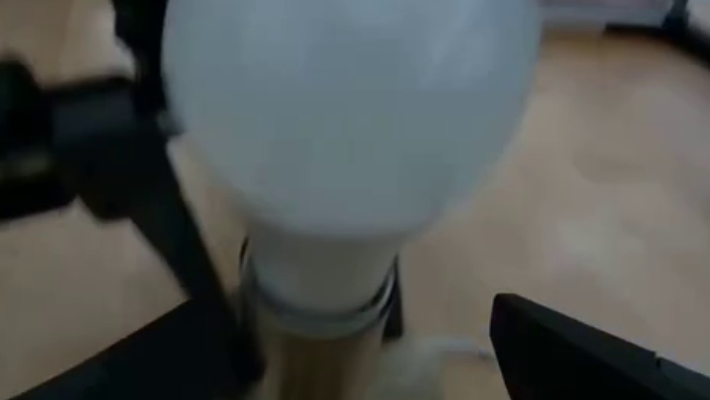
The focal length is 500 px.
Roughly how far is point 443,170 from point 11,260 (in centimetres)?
20.5

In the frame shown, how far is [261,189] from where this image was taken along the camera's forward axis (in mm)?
75

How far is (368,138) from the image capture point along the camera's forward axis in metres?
0.071

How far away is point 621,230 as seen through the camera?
0.279 m

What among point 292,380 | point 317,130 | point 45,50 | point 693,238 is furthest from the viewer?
point 45,50

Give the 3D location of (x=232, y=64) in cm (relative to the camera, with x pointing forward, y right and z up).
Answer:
(6.9, -1.7, 1.9)

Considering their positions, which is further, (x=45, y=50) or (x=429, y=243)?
(x=45, y=50)

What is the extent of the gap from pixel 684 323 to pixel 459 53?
0.742 feet

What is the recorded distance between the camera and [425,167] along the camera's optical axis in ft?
0.247

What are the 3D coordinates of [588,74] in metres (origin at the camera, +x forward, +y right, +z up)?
(0.418, 0.182, 0.098)

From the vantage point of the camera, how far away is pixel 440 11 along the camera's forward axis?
6.9 cm

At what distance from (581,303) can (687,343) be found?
4.5 cm

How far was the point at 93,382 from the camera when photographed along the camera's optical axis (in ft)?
0.206

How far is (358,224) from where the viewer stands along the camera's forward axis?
77mm

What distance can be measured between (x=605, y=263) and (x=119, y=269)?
9.04 inches

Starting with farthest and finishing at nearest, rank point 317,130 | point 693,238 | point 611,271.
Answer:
point 693,238
point 611,271
point 317,130

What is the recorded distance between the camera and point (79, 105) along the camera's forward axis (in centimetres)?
12.4

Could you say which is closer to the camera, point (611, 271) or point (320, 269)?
point (320, 269)

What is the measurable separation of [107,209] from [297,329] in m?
0.067

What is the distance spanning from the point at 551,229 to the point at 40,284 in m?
0.244

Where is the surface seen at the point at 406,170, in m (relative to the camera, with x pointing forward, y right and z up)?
(0.075, 0.007, 0.004)

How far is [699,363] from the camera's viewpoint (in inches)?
8.72

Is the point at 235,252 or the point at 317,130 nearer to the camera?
the point at 317,130
